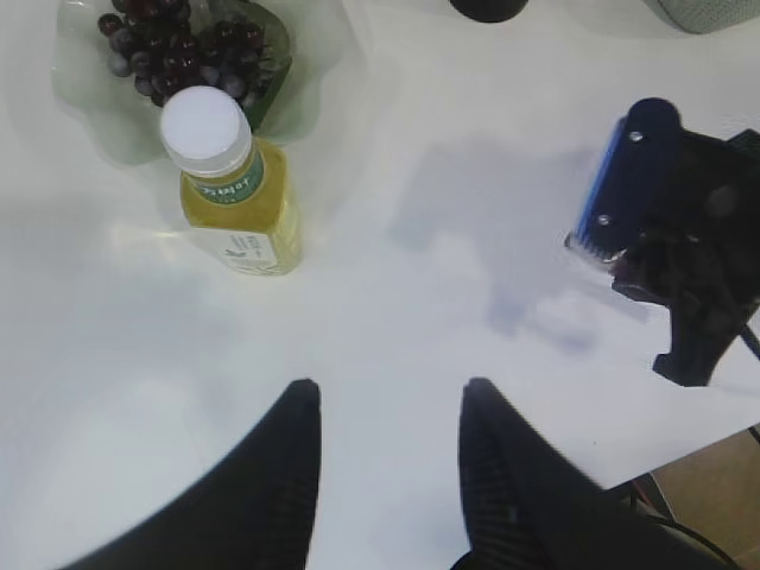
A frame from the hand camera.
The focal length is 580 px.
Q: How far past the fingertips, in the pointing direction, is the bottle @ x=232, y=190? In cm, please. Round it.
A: 20 centimetres.
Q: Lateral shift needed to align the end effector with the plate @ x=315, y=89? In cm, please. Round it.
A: Left 6 centimetres.
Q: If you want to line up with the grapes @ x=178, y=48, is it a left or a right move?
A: Left.
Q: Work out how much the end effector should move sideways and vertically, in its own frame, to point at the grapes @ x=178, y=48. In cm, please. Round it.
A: Left 16 centimetres and up 7 centimetres.
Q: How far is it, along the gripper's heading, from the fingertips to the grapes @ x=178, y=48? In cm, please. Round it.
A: 38 centimetres.
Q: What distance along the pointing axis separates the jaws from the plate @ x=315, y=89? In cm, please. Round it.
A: 38 centimetres.
